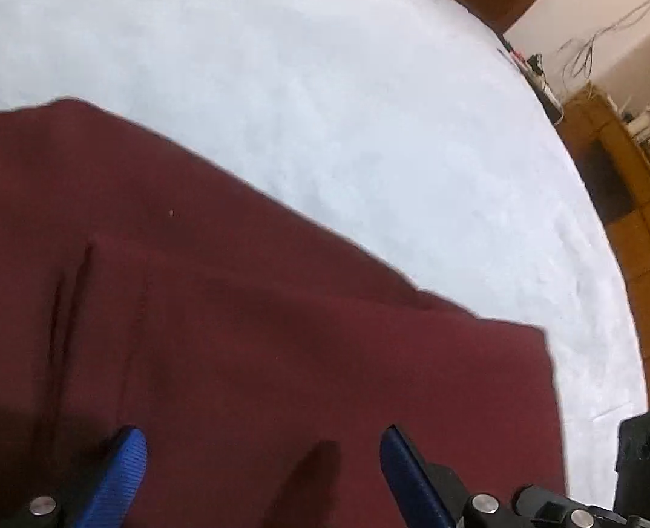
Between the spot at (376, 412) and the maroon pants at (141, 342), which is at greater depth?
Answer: The spot at (376, 412)
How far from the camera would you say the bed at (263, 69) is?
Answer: 0.28 m
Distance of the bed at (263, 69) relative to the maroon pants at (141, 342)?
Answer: 0.25 m
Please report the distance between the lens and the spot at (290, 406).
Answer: 0.14 m
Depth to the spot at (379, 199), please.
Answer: 0.27 m
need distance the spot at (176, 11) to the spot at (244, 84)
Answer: 0.13 m
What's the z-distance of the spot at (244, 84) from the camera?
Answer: 0.26 m
